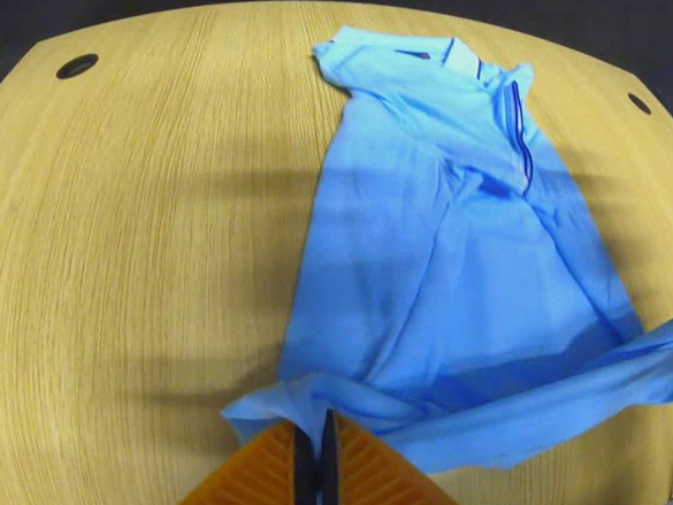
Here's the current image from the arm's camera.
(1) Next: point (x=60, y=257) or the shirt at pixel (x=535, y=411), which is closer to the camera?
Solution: The shirt at pixel (x=535, y=411).
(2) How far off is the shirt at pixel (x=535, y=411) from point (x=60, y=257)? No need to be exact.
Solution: 31 centimeters.
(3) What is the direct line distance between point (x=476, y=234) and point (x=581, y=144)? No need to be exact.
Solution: 26 centimeters.
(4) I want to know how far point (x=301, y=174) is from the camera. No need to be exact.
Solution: 26 centimeters.
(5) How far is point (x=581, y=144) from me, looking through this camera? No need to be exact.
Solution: 35 centimeters.
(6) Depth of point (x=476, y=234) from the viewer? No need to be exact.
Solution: 24 centimeters.
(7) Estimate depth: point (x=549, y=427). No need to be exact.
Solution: 16 centimeters.
